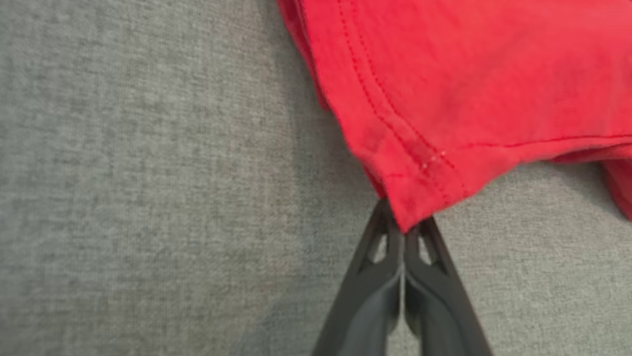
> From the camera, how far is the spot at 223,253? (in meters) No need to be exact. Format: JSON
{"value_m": 0.10}
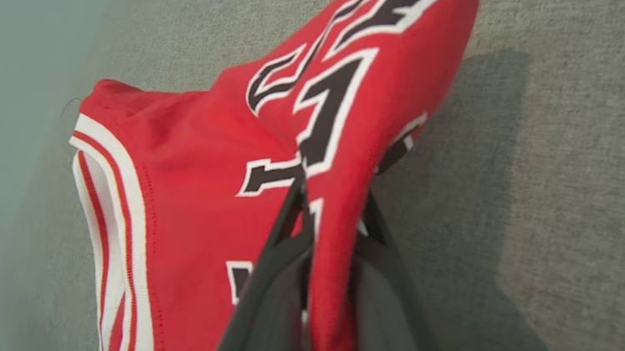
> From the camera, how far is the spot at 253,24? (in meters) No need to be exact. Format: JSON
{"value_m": 0.24}
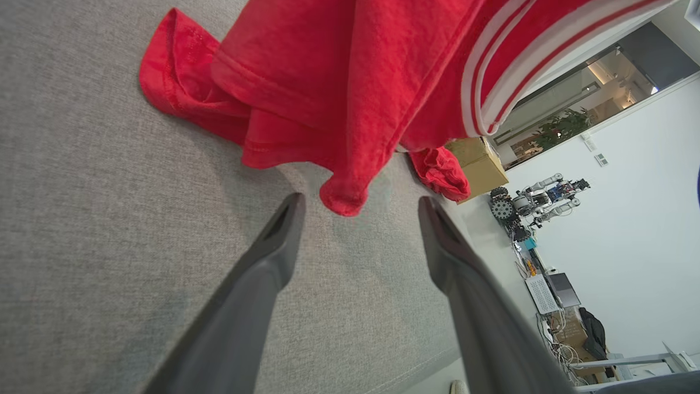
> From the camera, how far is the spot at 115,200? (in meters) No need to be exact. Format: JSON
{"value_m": 0.13}
